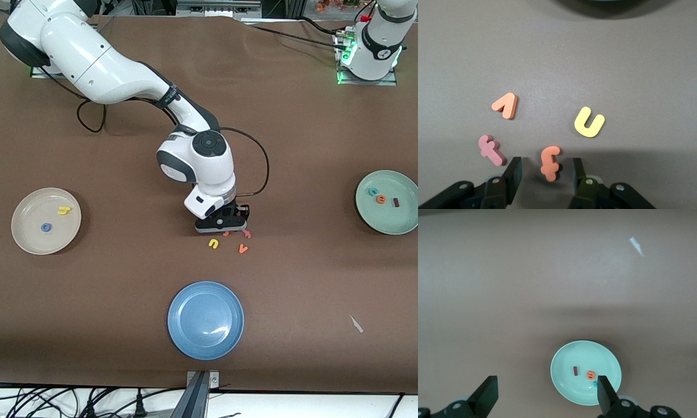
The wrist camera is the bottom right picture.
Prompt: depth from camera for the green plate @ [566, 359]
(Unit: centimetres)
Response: About 49.9 cm.

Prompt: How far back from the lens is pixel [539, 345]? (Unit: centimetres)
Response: About 51.7 cm.

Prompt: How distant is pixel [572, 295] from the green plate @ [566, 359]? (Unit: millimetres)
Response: About 189 mm.

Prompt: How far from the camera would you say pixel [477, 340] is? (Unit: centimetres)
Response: About 56.6 cm.

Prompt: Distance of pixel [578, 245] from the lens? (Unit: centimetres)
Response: About 44.1 cm.

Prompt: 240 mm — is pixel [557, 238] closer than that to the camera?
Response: Nope.

